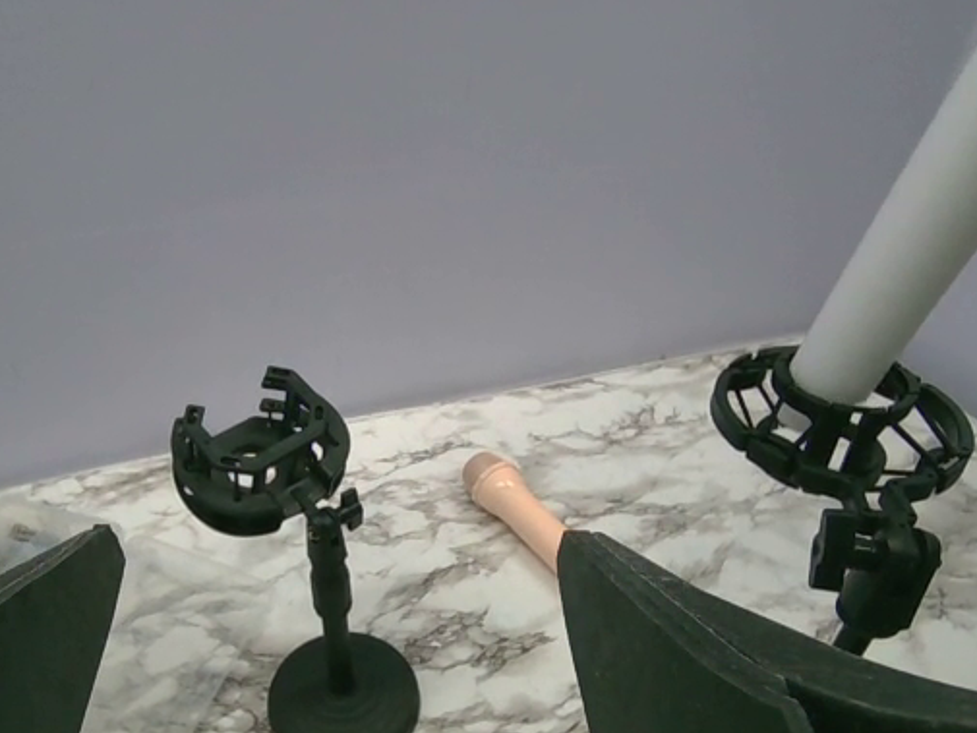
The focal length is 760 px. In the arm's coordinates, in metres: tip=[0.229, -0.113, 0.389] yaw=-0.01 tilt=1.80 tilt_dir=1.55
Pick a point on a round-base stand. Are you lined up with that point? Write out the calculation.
Round-base stand: at (329, 732)
Where the gripper would land if lowered straight down: below the picture
Gap right in the picture ~ -0.035 m
Gap up in the picture ~ 0.190 m
Picture right, in the arm's axes = (cos(yaw), sin(yaw)) = (cos(-0.01), sin(-0.01)) = (1.000, -0.010)
Picture up, in the arm's axes = (-sin(yaw), cos(yaw)) = (0.010, 1.000)
Move = gap right * picture right + gap up * picture up = -0.035 * (1.000, -0.010) + 0.190 * (0.010, 1.000) = (-0.033, 0.190) m
New position = tip + move = (0.229, -0.113) + (-0.033, 0.190) = (0.196, 0.077) m
Length of the move = sqrt((-0.033)**2 + 0.190**2) = 0.193 m
Lined up (within 0.02 m)? 0.193 >= 0.02, so no
